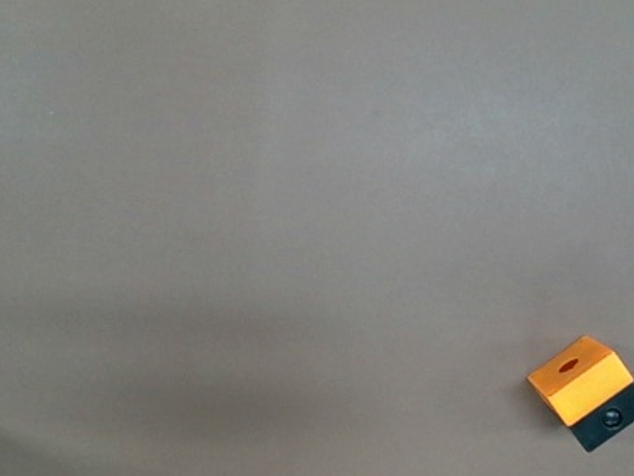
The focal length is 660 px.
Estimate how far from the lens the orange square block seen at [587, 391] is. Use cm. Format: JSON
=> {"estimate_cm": 55.8}
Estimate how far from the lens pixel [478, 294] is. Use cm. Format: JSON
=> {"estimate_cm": 62.7}
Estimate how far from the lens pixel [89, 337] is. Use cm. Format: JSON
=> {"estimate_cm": 65.2}
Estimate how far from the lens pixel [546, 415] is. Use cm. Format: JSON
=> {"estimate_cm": 62.9}
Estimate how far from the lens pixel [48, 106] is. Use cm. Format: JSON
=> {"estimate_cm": 64.2}
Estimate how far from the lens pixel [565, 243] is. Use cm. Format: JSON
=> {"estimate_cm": 61.9}
